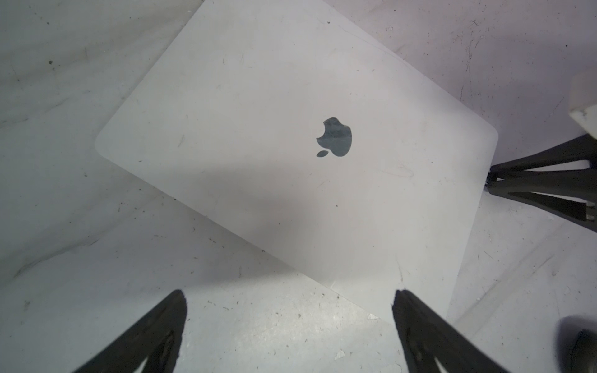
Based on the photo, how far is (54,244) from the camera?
0.144 m

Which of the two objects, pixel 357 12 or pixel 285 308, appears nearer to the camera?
pixel 285 308

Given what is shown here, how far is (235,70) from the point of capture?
0.180 meters

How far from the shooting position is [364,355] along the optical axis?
0.566 feet

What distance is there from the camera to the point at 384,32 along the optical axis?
221mm

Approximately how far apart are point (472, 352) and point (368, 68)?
8.21 inches

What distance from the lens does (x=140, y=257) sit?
0.500ft

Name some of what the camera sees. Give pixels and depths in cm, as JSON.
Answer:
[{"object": "laptop", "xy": [258, 97], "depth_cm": 17.9}]

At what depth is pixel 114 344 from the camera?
0.064m

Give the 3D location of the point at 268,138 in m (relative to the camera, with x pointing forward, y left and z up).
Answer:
(0.171, 0.021, 0.035)

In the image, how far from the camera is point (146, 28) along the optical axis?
0.175 meters

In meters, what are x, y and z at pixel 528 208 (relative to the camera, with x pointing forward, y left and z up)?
(0.228, -0.255, -0.025)

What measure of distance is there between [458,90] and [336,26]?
15.0 cm

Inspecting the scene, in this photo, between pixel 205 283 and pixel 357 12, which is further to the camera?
pixel 357 12

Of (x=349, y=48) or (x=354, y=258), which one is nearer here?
(x=354, y=258)

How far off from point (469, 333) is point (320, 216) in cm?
17.8

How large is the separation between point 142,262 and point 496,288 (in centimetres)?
31.7

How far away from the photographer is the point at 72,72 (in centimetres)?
16.0
